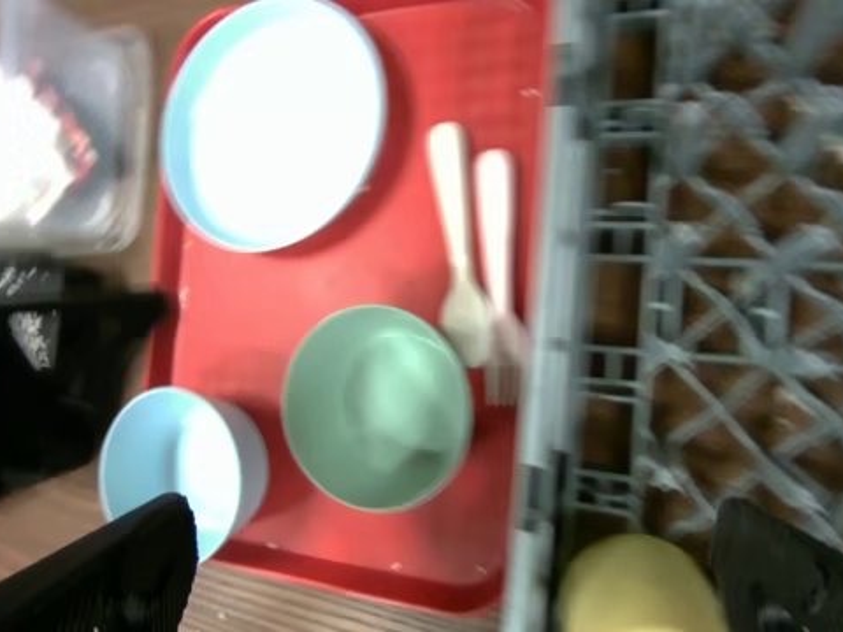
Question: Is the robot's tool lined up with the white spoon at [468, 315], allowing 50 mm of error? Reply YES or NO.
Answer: NO

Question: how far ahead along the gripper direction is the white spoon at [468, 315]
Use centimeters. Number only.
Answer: 25.4

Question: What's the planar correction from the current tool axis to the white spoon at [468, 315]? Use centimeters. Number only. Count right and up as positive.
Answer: 0.8, -7.8

